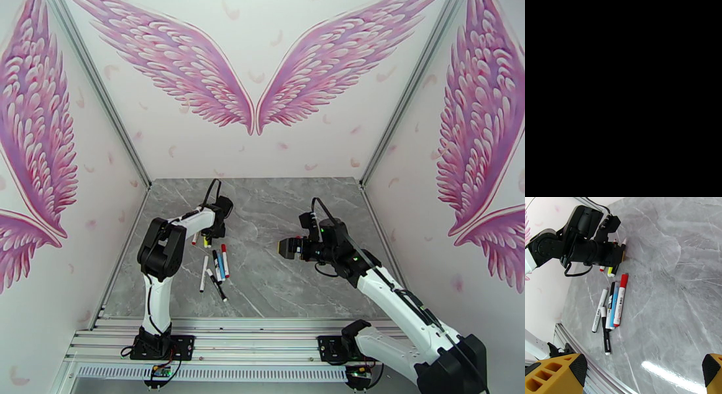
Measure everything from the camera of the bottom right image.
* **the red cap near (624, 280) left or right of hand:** left
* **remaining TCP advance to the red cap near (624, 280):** 29.9 centimetres
